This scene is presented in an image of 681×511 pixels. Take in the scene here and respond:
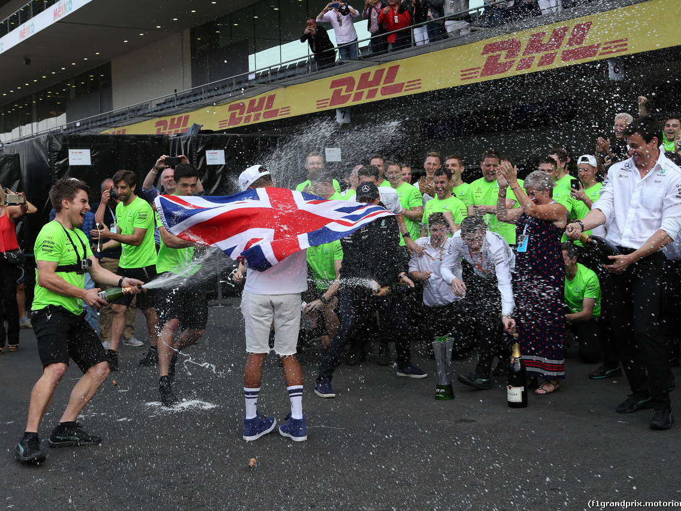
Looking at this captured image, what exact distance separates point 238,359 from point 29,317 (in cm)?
581

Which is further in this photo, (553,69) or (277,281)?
(553,69)

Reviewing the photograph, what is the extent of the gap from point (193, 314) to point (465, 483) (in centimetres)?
294

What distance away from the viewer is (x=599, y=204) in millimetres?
4952

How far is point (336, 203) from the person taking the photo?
4879 mm

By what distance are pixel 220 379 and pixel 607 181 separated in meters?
3.93

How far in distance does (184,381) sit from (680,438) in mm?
4294

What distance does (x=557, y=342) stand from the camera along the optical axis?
557cm

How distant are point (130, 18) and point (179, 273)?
72.0 ft

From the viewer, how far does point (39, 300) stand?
4.54 meters

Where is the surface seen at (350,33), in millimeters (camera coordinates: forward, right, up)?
(14280, 208, 4795)

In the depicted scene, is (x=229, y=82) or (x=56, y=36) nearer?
(x=229, y=82)

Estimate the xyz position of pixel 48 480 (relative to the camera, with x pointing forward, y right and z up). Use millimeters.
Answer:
(4046, -1780, -1370)

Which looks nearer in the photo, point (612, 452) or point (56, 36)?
point (612, 452)

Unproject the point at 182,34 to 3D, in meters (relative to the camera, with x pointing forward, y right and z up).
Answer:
(26.43, -6.31, 8.83)

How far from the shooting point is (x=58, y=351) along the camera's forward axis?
4465mm

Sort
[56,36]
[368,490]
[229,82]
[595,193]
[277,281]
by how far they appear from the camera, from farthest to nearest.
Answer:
[56,36] > [229,82] > [595,193] > [277,281] > [368,490]

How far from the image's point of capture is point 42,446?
4.66 m

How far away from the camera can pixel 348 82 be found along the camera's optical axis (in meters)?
13.8

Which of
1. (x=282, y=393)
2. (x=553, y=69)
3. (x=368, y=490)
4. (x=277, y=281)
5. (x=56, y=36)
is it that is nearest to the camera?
(x=368, y=490)

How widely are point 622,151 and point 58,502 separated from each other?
8.42m

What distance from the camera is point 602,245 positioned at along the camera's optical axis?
491 centimetres

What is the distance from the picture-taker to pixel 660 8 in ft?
28.8
